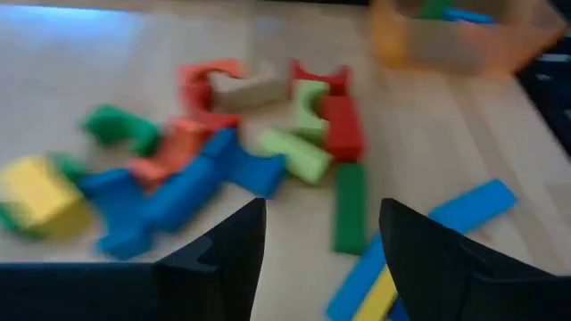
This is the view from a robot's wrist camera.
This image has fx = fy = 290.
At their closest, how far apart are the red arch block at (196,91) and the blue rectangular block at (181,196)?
28 millimetres.
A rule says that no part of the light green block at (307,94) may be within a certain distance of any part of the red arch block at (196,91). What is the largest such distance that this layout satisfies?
47 millimetres.
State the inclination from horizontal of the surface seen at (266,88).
86 degrees.
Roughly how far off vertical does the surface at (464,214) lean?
87 degrees.
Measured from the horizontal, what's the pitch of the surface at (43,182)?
0 degrees.
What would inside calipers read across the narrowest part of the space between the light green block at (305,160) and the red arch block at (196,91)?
23 millimetres.
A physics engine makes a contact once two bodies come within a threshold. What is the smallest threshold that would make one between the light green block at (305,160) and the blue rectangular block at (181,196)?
38 millimetres.
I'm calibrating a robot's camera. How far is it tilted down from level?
57 degrees.
